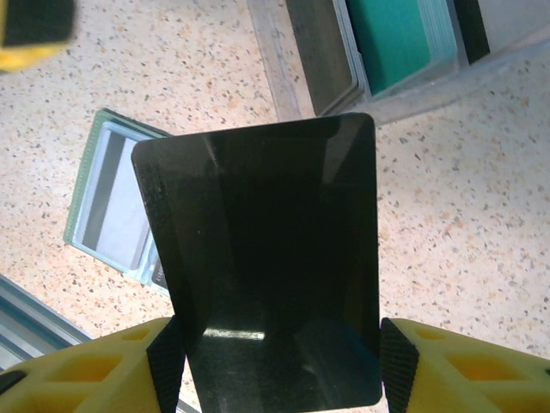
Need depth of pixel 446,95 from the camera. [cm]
17.9 centimetres
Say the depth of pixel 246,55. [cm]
20.7 centimetres
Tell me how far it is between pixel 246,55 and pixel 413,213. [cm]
13.8 centimetres
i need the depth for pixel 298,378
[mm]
95 millimetres
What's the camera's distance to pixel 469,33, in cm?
13.6 centimetres
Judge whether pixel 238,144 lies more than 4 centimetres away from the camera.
Yes
